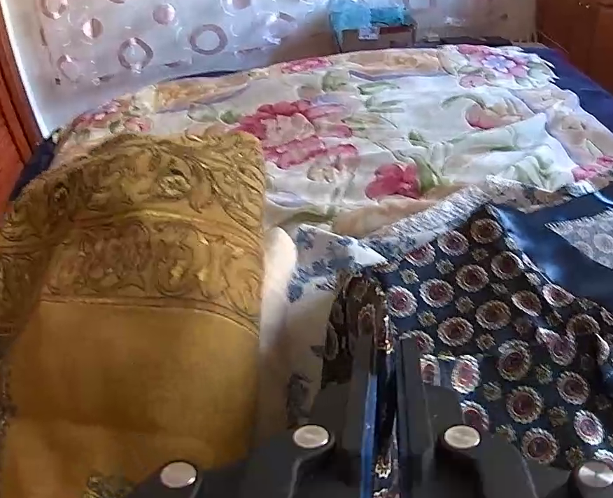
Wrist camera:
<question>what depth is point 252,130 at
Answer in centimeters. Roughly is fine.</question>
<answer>93</answer>
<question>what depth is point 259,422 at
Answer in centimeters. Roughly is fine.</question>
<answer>14</answer>
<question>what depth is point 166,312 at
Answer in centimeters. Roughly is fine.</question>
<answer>15</answer>
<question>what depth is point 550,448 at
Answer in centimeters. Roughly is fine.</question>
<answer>13</answer>
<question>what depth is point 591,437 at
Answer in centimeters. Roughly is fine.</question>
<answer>13</answer>
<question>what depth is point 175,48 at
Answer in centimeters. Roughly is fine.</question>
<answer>165</answer>
